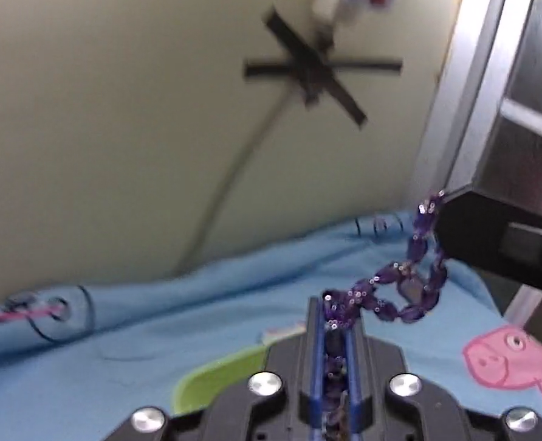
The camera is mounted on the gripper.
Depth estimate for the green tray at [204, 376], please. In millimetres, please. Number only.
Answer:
278
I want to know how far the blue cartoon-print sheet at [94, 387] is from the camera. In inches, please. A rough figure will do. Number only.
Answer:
12
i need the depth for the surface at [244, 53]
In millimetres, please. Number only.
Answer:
331
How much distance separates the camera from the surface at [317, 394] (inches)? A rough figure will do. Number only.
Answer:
3
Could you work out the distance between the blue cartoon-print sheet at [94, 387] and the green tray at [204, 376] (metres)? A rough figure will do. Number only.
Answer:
0.12
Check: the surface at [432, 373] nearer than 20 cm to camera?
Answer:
No.
